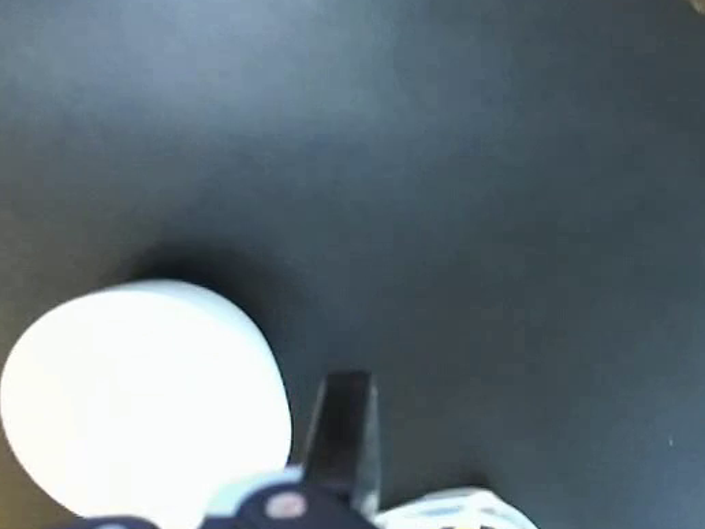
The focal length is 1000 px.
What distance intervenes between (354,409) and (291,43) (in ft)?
1.559

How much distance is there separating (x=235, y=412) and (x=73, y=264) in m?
0.147

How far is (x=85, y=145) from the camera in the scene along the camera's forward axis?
0.637m

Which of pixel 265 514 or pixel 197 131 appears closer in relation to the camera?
pixel 265 514

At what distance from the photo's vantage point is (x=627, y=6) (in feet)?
1.827

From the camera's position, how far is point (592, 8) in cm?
56.1

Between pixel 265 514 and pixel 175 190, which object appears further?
pixel 175 190

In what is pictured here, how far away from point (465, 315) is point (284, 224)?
0.414ft

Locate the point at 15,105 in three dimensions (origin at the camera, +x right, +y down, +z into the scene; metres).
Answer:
(-0.200, -0.094, 0.636)

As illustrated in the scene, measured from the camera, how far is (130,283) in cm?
66.3

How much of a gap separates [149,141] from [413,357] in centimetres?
21.1

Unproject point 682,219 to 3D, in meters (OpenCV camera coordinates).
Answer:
(0.200, -0.028, 0.593)

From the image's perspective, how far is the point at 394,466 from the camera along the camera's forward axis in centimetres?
68.0

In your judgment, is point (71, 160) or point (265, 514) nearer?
point (265, 514)

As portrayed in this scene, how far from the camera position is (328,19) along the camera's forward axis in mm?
587

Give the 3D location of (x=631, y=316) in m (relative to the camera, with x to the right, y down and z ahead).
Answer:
(0.177, 0.033, 0.618)

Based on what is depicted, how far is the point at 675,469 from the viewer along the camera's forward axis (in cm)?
64.9

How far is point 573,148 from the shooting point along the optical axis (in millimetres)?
588

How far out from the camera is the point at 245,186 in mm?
628

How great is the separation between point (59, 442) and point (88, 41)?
242mm

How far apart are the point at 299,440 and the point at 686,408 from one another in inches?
10.24
